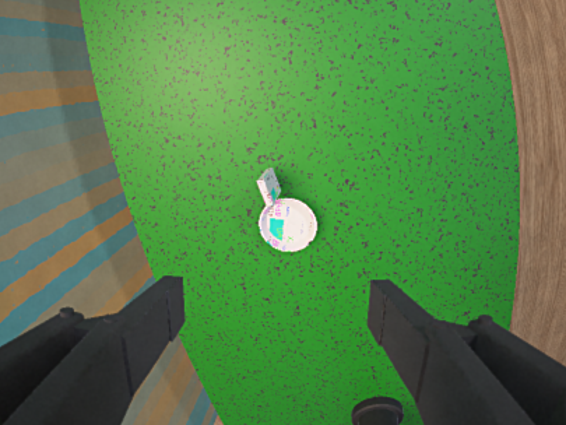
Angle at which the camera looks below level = 68°
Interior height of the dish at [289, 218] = 0.4 inches
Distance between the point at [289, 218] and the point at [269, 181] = 2.6 inches
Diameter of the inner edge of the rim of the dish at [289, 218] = 2.6 inches
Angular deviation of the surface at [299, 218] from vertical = 90°
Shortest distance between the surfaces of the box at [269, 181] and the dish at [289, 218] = 0.2 inches
